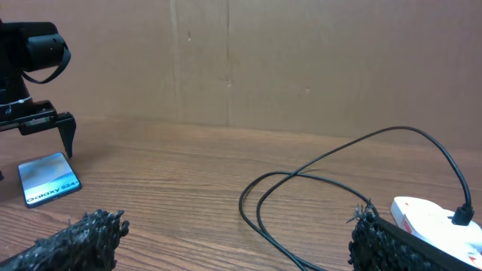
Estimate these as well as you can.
How far do I shift left or right to line up with the white adapter @ (420, 217)?
a. right: 8.5in b. left: 8.5in
Answer: a
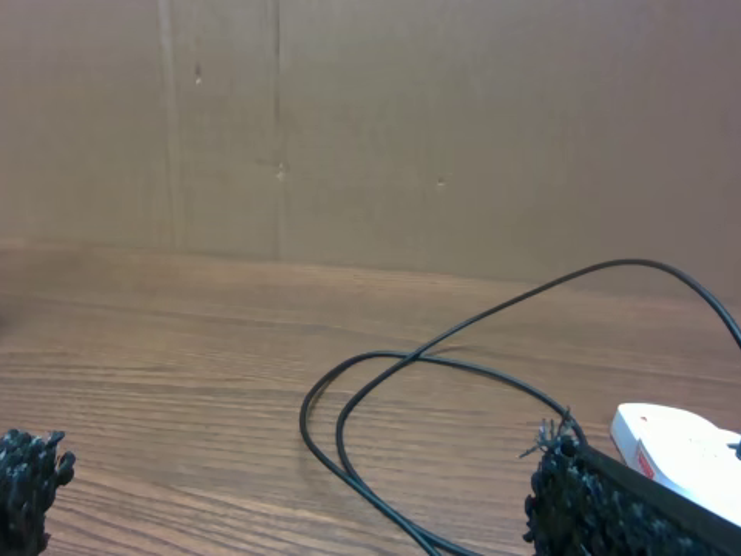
How far do I shift left or right to line up with the white adapter @ (672, 445)?
a. right: 8.5in b. left: 8.5in
Answer: a
